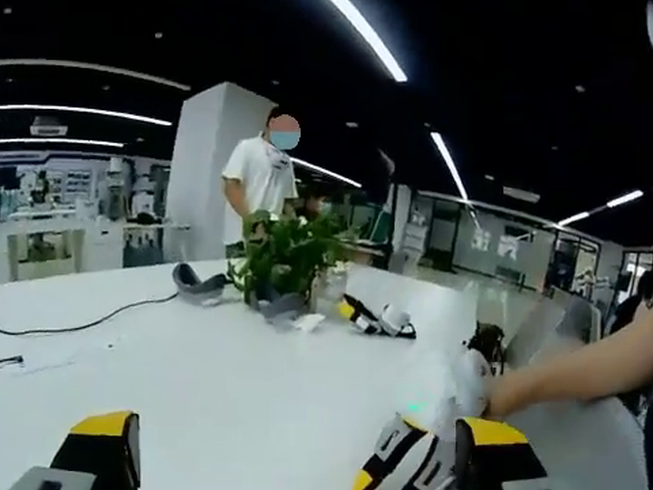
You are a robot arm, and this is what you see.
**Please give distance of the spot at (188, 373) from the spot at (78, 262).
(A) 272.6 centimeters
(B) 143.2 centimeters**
(A) 272.6 centimeters

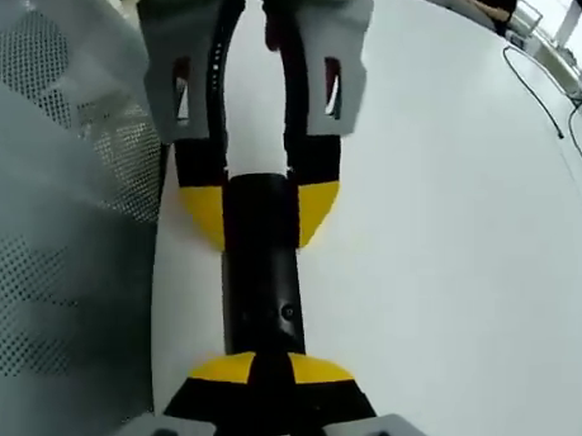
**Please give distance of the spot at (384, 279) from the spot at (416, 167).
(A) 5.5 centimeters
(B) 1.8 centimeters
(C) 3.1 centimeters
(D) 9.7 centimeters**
(D) 9.7 centimeters

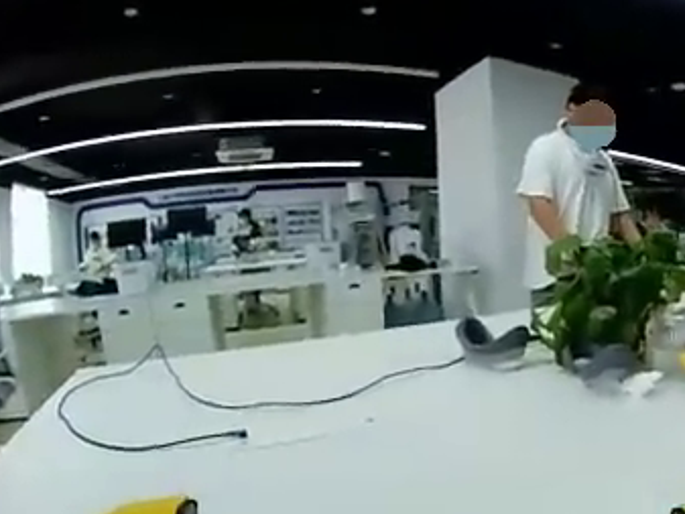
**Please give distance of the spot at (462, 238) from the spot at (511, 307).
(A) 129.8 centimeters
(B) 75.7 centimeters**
(B) 75.7 centimeters

